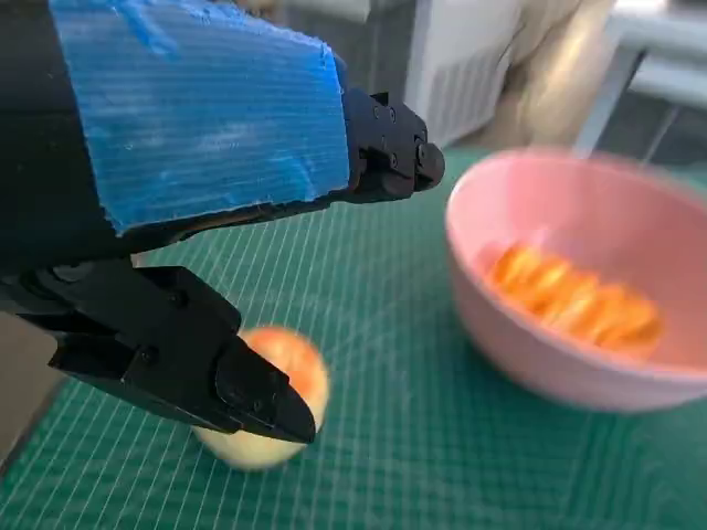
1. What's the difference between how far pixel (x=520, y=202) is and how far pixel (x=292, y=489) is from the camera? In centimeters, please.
10
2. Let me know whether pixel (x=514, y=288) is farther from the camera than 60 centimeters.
no
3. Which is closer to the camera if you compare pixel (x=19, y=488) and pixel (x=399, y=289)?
pixel (x=19, y=488)
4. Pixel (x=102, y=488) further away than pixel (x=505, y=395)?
no
